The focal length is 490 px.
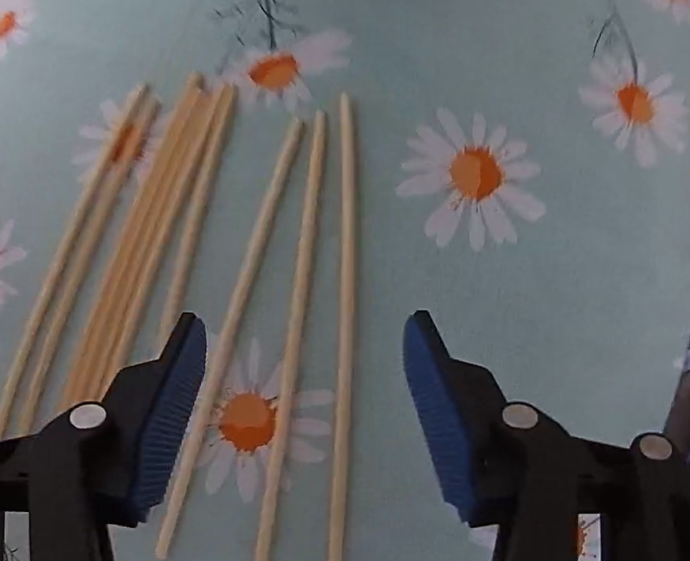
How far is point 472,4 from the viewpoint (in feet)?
0.714

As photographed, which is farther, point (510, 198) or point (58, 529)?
point (510, 198)

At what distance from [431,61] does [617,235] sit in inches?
4.70

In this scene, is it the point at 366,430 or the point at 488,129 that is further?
the point at 488,129

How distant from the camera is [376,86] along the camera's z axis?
207 millimetres

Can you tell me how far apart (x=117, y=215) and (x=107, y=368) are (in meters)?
0.067

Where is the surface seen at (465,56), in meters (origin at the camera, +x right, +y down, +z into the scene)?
(0.060, -0.106, 0.211)

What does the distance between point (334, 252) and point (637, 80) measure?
18.8 centimetres

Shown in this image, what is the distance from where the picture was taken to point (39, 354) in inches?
7.14

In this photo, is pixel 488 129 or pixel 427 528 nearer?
pixel 427 528

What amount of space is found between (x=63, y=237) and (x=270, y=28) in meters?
0.141

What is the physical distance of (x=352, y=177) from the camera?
19.9cm

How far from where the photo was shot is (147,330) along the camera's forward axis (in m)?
0.186

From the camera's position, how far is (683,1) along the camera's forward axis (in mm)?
225

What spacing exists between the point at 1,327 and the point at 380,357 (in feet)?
0.559

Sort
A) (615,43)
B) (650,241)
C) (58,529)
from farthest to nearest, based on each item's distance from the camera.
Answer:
(615,43), (650,241), (58,529)

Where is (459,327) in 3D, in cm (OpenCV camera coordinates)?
(4.5, 1.9, 18.9)

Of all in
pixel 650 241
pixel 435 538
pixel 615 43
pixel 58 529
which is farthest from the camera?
pixel 615 43

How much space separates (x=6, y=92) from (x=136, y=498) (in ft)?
0.810

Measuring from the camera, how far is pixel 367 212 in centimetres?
19.7

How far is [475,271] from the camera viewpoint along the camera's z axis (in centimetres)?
19.3

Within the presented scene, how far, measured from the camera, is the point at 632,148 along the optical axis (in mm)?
203

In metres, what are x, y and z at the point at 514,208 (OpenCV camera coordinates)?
(0.073, -0.029, 0.198)
